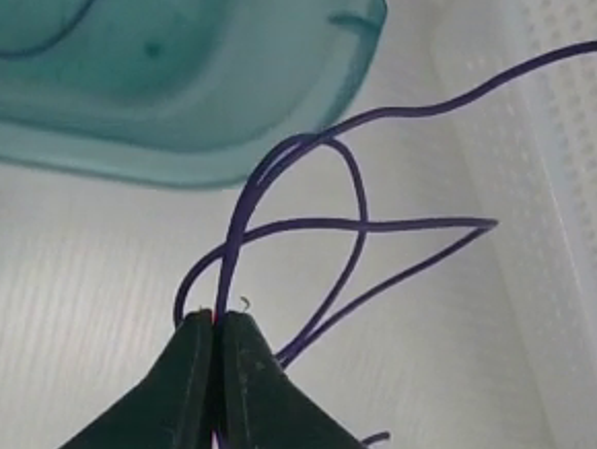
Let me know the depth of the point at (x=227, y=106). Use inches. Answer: Roughly 13.4in.
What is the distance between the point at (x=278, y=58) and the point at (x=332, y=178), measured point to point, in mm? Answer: About 87mm.
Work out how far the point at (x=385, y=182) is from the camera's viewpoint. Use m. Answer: The camera is 0.415m from the point at (x=385, y=182).
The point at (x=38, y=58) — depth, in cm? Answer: Its depth is about 33.1cm.
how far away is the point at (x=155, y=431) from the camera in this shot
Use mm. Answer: The depth is 85mm.
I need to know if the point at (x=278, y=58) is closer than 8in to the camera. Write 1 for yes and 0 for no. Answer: 0
